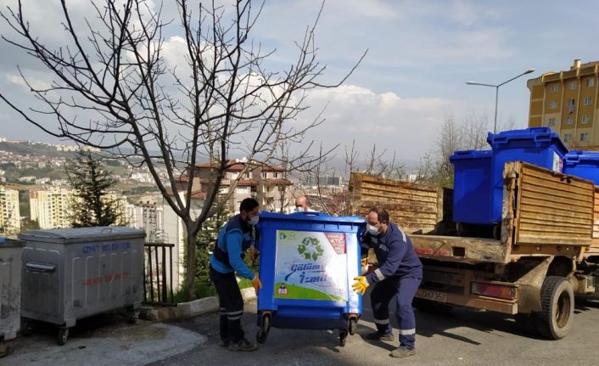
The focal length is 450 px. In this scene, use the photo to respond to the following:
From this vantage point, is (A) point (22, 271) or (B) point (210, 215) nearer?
(A) point (22, 271)

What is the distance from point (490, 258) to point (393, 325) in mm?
1861

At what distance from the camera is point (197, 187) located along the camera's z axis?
12594 millimetres

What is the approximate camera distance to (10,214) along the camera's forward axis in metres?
16.1

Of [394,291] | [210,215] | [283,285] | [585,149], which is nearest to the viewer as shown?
[283,285]

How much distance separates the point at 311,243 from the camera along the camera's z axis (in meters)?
4.50

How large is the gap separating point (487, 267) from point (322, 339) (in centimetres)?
211

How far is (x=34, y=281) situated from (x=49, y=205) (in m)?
32.6

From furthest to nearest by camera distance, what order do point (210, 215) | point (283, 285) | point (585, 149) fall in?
point (585, 149)
point (210, 215)
point (283, 285)

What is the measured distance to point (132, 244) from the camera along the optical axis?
5.22 m

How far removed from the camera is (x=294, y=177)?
9102 mm

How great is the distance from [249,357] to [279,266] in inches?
39.0

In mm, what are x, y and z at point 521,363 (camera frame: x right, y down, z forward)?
(2263, 1835, 4590)

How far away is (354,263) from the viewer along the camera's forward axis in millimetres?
4555

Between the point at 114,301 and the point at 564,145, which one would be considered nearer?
the point at 114,301

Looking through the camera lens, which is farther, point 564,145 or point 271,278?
point 564,145

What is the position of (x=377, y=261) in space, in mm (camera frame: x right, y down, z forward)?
(959, 975, 5559)

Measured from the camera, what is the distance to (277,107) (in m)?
5.95

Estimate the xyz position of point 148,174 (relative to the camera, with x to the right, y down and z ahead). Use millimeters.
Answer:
(-2055, -116, 6141)

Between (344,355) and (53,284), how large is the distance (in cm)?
300

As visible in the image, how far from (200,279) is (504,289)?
5647 millimetres

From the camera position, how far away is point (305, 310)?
14.3 ft

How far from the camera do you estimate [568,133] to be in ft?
207
